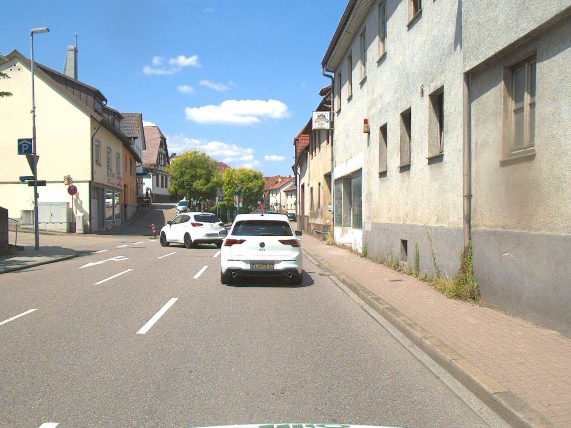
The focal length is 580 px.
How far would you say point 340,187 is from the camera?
22.5m

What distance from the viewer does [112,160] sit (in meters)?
43.2

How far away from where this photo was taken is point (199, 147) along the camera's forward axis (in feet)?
184

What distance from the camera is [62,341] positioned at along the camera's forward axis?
260 inches

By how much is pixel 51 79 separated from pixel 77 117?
8.99ft

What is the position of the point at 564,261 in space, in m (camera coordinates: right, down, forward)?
(3.03, 0.49, 6.35)

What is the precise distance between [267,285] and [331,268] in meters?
3.51

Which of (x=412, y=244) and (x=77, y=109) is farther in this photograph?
(x=77, y=109)

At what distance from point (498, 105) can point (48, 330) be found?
660 centimetres

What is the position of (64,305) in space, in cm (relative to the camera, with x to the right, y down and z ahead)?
(-348, 137, 903)

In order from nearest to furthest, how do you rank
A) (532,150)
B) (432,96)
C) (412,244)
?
1. (532,150)
2. (432,96)
3. (412,244)

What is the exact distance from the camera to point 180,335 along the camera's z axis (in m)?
7.01

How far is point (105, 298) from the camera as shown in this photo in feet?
32.1

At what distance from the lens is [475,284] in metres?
8.67

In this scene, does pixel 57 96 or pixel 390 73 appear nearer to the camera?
pixel 390 73

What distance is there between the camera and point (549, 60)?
670 cm

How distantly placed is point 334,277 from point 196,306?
16.3 feet

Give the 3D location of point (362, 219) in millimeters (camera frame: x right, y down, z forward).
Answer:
(2402, 159, 17942)

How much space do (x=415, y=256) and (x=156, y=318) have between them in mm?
5882

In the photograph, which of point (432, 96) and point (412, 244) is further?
point (412, 244)

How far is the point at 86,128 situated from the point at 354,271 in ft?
88.4

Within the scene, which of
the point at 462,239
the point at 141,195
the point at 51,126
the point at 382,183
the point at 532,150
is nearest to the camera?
the point at 532,150

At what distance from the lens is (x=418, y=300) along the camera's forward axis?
892 cm
